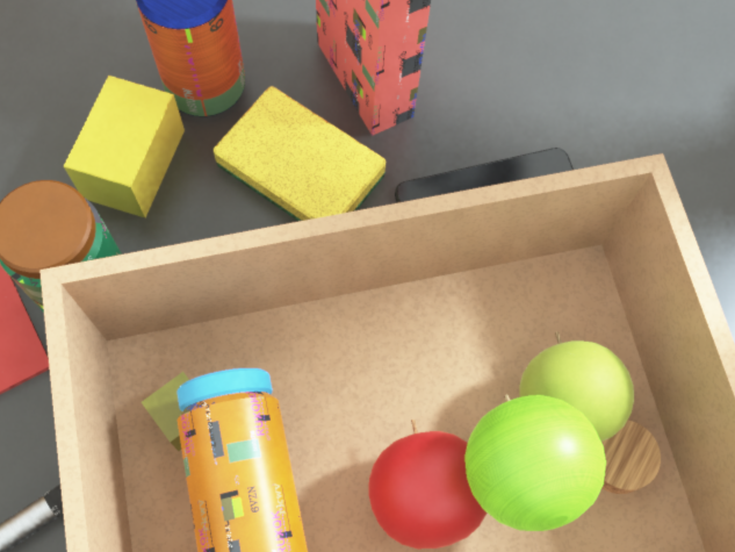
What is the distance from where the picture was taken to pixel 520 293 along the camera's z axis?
2.218ft

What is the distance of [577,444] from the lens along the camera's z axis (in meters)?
0.505

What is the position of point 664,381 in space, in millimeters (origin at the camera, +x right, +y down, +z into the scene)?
(204, 73, 625)

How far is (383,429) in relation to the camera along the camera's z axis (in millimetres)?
636

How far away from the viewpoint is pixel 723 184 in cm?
71.8

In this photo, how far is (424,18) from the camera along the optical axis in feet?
2.001

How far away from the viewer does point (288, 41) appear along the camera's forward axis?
0.755 m

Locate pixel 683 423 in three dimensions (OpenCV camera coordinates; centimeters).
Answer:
(21.1, 9.9, 60.9)

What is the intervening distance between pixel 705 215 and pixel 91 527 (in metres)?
0.501

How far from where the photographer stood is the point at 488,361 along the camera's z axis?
0.656m

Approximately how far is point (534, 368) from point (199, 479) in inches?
8.86

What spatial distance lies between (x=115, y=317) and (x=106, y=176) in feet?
0.347

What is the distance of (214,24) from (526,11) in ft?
0.941

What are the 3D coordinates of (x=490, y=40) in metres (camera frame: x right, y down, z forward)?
(0.103, -0.197, 0.761)

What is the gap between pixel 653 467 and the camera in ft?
2.008

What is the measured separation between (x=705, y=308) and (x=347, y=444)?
25.2 cm

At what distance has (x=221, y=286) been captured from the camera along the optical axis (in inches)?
23.76

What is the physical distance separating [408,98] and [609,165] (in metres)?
0.181
